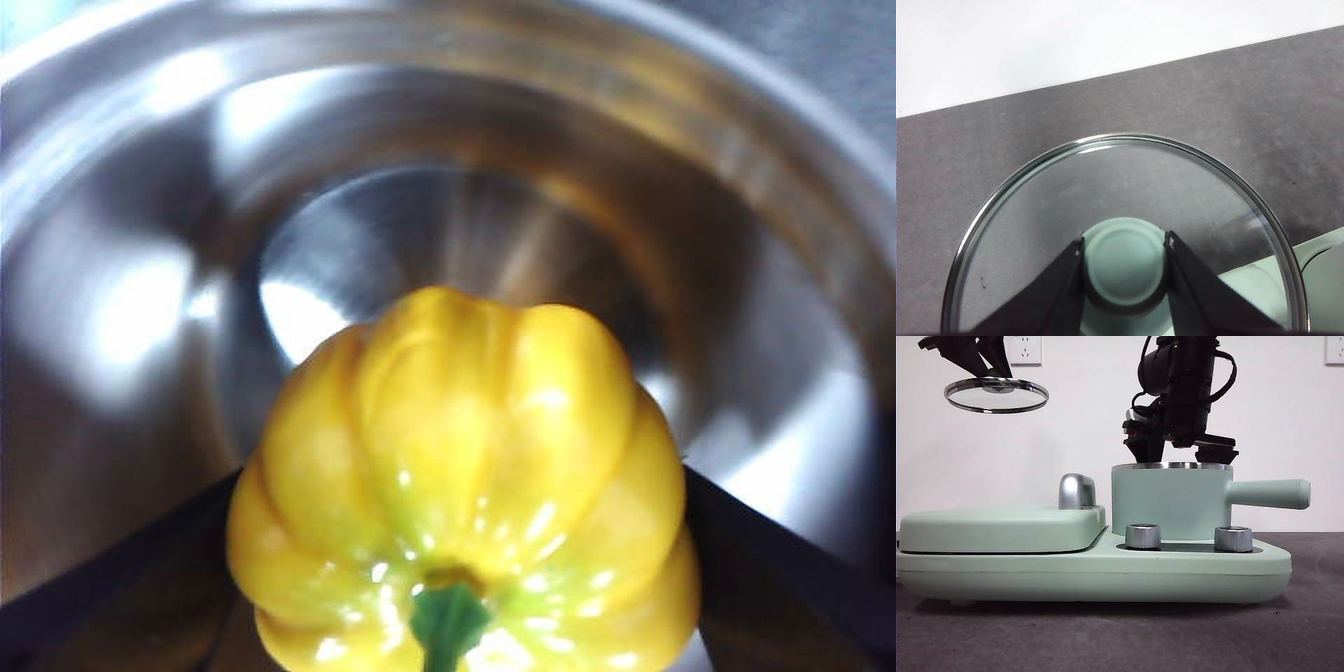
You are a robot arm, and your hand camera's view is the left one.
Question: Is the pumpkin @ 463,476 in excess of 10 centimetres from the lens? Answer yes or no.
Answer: no

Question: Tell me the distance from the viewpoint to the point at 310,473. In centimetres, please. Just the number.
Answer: 9.0

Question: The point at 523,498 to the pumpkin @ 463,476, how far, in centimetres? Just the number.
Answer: 0.9

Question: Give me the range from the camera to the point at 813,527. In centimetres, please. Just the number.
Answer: 13.1

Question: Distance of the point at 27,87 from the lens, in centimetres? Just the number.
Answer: 12.7

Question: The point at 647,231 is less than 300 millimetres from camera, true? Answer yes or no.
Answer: yes

